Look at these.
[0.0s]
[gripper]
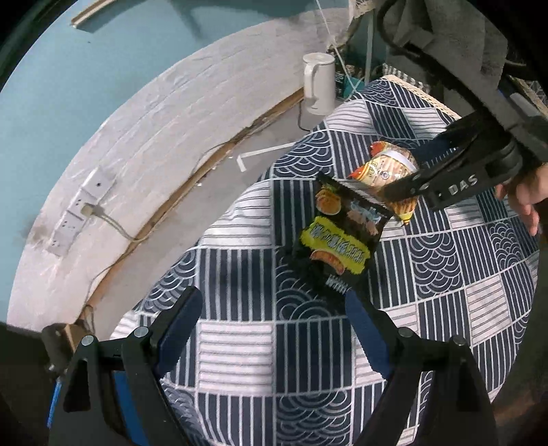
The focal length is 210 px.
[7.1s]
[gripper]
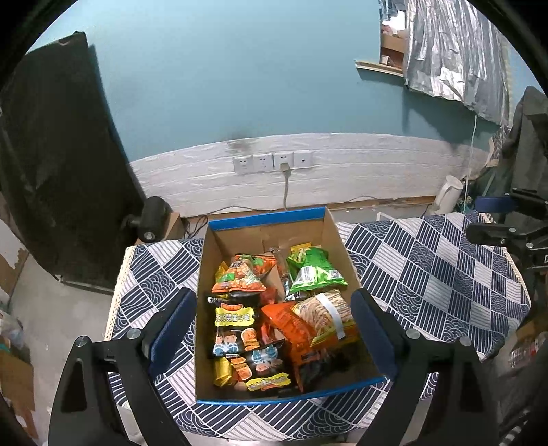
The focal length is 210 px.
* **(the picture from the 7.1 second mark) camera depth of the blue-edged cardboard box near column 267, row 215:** 14.7 in.
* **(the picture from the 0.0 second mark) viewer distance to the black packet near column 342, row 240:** 6.8 in.
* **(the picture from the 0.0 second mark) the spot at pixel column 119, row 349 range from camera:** 2.3 in.
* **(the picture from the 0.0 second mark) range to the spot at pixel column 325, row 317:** 7.0 in.
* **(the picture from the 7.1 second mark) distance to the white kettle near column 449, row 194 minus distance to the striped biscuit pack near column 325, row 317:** 22.5 in.
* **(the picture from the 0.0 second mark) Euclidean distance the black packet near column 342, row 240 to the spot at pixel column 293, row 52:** 33.2 in.
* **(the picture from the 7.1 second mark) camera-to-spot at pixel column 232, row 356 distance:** 9.7 in.
